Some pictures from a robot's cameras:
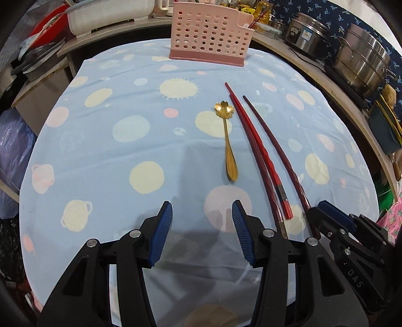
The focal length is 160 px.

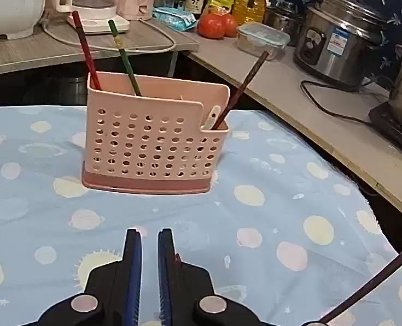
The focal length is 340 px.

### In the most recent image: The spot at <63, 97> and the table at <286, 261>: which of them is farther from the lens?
spot at <63, 97>

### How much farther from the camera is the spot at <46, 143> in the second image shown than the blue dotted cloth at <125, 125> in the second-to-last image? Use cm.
31.4

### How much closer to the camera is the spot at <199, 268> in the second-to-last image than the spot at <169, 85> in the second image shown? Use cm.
33.4

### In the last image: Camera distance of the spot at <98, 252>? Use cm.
36.5

